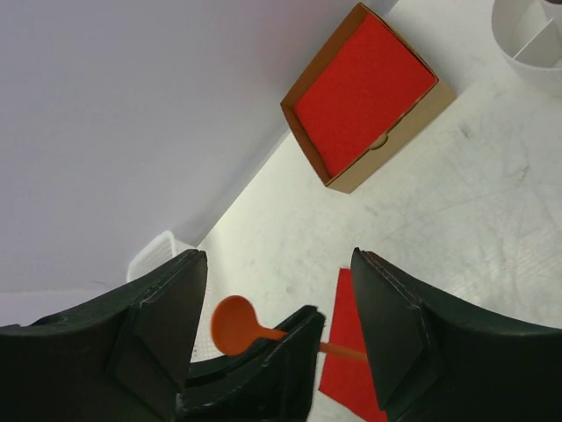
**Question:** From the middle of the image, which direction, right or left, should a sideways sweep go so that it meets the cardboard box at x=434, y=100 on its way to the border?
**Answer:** right

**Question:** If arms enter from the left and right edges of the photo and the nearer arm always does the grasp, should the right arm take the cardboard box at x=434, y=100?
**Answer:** yes

